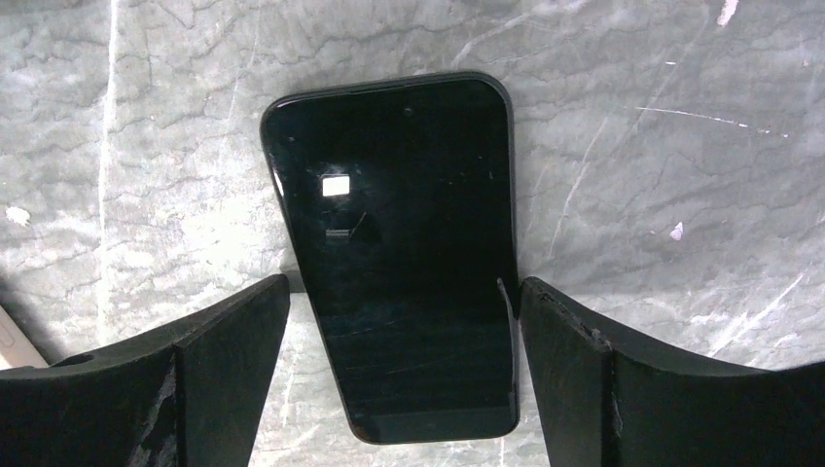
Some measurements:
Measured at the fingertips, my distance to the black phone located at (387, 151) is 4.9 cm.
